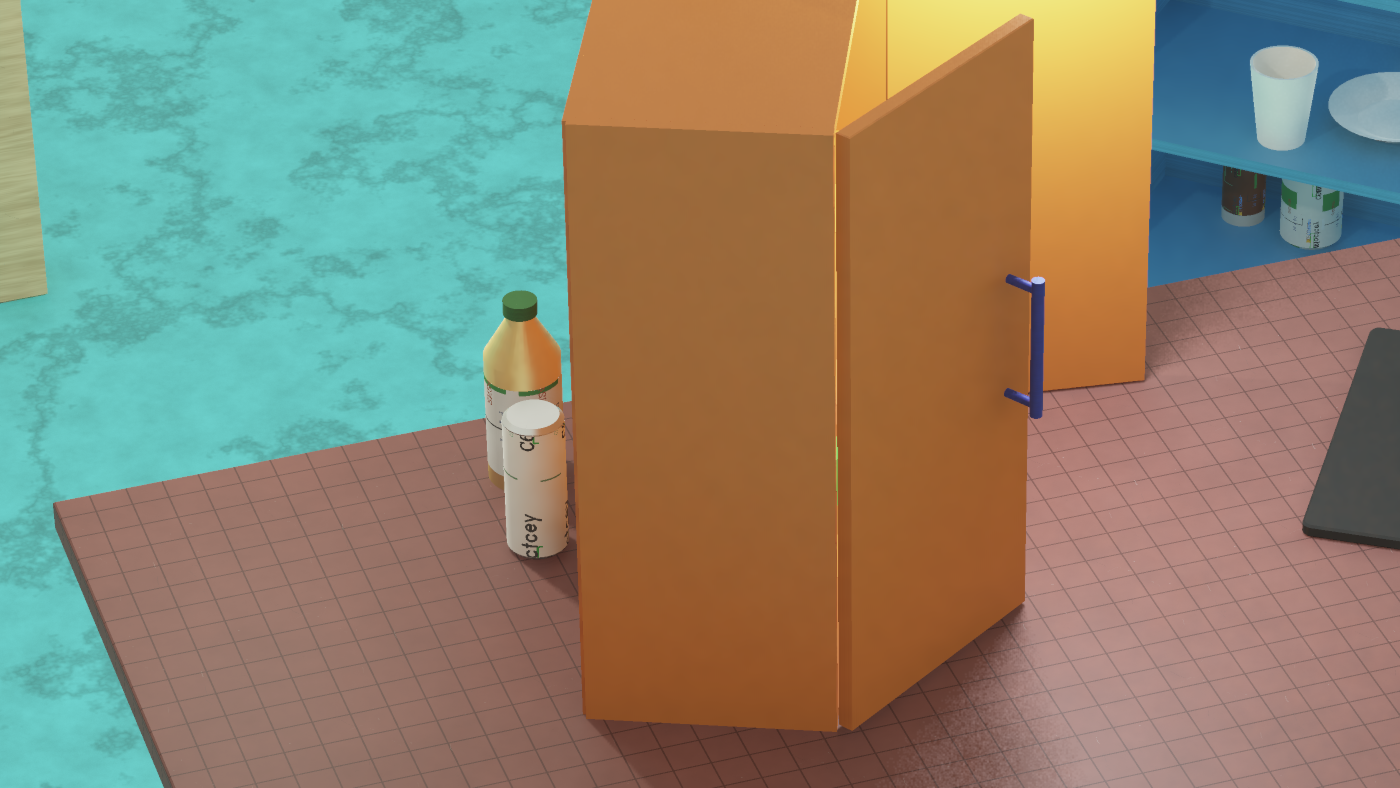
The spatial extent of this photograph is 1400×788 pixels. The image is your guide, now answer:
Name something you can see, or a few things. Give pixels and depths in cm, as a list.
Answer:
- can (535, 479): 496.9 cm

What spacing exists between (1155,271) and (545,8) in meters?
0.974

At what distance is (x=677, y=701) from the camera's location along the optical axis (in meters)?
4.809

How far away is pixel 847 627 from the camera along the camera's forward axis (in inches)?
187.02

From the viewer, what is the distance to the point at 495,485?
5.113 m

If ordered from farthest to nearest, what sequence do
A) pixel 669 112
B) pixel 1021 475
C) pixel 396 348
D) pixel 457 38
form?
1. pixel 457 38
2. pixel 396 348
3. pixel 1021 475
4. pixel 669 112

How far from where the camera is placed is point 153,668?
4898 mm

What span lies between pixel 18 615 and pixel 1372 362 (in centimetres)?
172.6

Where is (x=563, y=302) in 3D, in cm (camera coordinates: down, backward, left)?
(-10.6, -679.7, 15.8)

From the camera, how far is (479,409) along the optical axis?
6615 millimetres

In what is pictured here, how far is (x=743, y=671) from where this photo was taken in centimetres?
478.5

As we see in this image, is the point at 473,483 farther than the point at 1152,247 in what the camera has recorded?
No

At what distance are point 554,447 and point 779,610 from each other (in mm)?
311

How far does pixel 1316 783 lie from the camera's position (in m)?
4.740

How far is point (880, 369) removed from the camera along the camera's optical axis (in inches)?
182.80

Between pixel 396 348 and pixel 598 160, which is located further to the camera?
pixel 396 348

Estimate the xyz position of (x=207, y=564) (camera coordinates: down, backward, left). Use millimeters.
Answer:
(145, -5022, 420)

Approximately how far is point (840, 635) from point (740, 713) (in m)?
0.115
